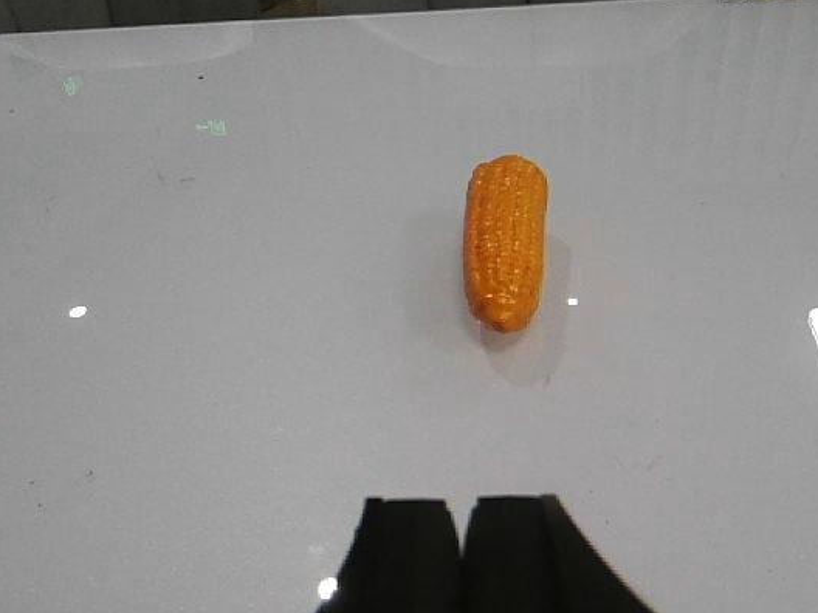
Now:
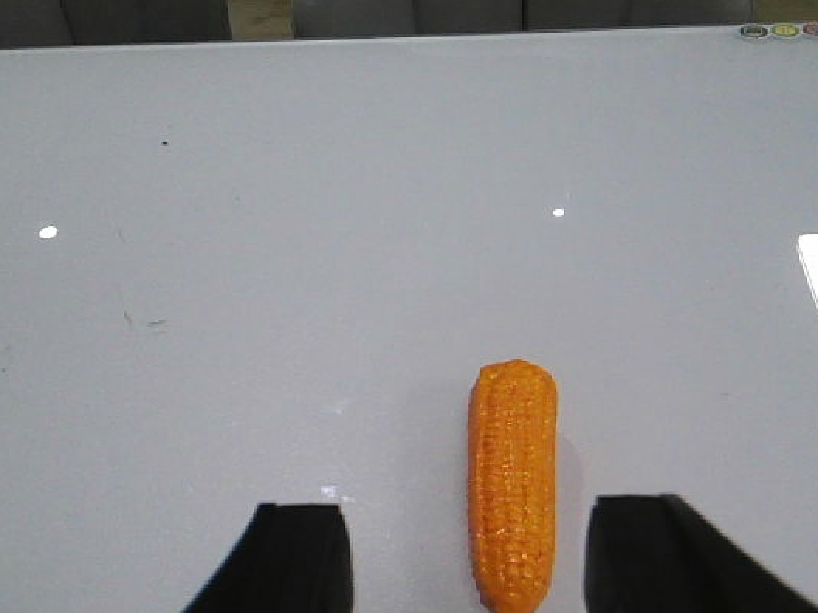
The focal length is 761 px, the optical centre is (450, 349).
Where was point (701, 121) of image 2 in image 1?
[681, 49]
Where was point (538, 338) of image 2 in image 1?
hidden
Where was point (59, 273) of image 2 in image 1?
[100, 154]
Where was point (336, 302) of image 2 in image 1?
[349, 164]
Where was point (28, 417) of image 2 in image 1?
[67, 236]
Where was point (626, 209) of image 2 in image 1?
[614, 101]
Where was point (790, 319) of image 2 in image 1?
[763, 159]
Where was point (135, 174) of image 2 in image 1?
[171, 97]
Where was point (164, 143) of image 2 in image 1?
[200, 77]
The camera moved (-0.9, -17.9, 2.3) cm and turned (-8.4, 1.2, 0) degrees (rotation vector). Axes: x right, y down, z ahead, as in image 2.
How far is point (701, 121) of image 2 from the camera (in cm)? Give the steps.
In image 1: (681, 49)
Lens distortion: small
Corrected for the turn = (681, 49) rotated by (8.4, -1.2, 0) degrees = (680, -86)
Shift in y = -86 - 121 = -207 px
Pixels from centre = -86 - 349 = -435 px
Depth = (focal length * move down - pixels from centre * move ahead) / shift = (761 * (-17.9) - (-435) * 2.3) / (-207) = (-13621.9 - (-1000.5)) / (-207) = -12621.4 / (-207) = 61.0 cm
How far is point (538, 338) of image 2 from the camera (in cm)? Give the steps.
In image 1: hidden, so can't triangulate
Depth by eye ≈ 46.3 cm
